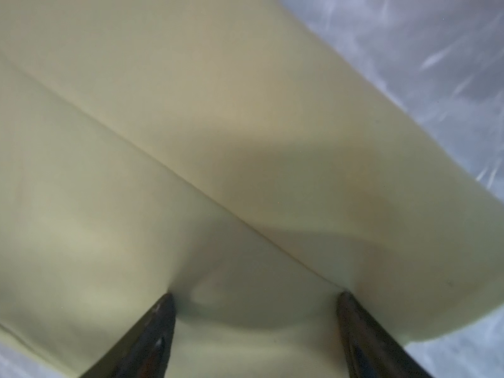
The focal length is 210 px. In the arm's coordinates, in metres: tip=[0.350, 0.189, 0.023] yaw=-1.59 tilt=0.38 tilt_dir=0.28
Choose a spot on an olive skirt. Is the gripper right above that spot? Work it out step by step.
Olive skirt: pixel (189, 147)
Spot straight below the gripper: (253, 301)
Gap right in the image ≈ -0.027 m
Gap up in the image ≈ 0.064 m
Image right, in the arm's axes = (cos(yaw), sin(yaw)) = (cos(-1.59), sin(-1.59)) = (-0.019, -1.000)
Image up, in the arm's axes = (-sin(yaw), cos(yaw)) = (1.000, -0.019)
Move = gap right * image right + gap up * image up = -0.027 * (-0.019, -1.000) + 0.064 * (1.000, -0.019) = (0.065, 0.026) m
New position = tip + move = (0.350, 0.189) + (0.065, 0.026) = (0.415, 0.215) m
Length of the move = sqrt(0.065^2 + 0.026^2) = 0.070 m
Lined up (within 0.02 m)? 0.070 >= 0.02, so no
